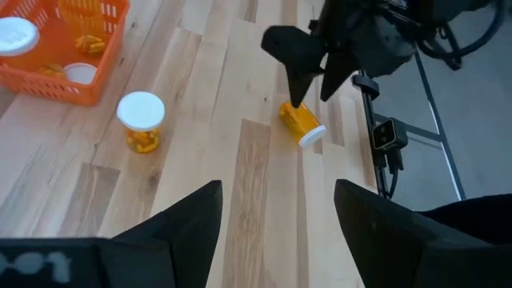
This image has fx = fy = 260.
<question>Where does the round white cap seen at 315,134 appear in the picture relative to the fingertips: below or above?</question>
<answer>The round white cap seen at 315,134 appears above the fingertips in the picture.</answer>
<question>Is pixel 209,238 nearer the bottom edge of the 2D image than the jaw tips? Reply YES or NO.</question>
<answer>YES.</answer>
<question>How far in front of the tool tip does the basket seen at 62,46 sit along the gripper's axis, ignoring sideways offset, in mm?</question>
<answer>Approx. 259 mm.</answer>
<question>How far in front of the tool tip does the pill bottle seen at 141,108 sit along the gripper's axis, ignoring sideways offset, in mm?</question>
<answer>Approx. 164 mm.</answer>
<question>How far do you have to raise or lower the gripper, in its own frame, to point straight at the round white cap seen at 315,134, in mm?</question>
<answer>You'd move 56 mm down.</answer>
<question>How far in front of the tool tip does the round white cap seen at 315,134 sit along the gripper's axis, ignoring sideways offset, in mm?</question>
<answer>Approx. 259 mm.</answer>
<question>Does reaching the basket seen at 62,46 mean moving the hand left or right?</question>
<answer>Left, I think.</answer>
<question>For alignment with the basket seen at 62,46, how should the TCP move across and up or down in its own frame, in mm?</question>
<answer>The gripper should go 264 mm to the left and 63 mm up.</answer>
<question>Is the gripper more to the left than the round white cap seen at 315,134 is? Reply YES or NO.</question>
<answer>YES</answer>
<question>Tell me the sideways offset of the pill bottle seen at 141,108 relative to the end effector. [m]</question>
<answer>It's 0.130 m to the left.</answer>
